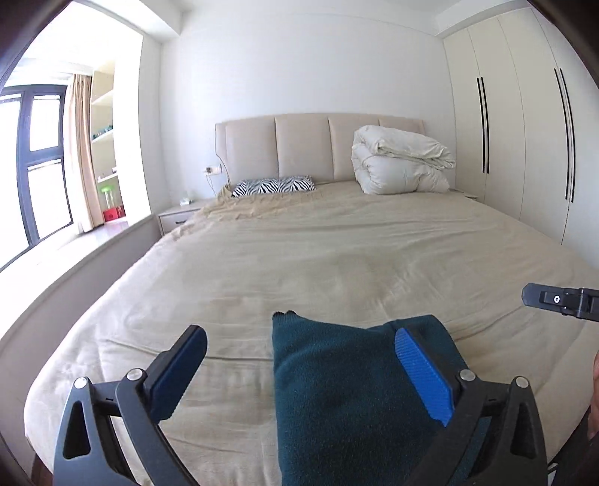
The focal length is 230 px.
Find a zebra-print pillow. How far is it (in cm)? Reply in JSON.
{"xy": [273, 185], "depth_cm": 166.7}
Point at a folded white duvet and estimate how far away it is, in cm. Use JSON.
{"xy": [401, 165], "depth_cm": 122.9}
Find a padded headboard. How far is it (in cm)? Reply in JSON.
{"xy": [300, 146], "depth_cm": 181.6}
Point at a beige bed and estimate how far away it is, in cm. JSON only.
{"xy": [337, 247], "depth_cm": 64.2}
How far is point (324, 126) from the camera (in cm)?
174.8
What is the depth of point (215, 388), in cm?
25.1
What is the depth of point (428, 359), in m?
0.076
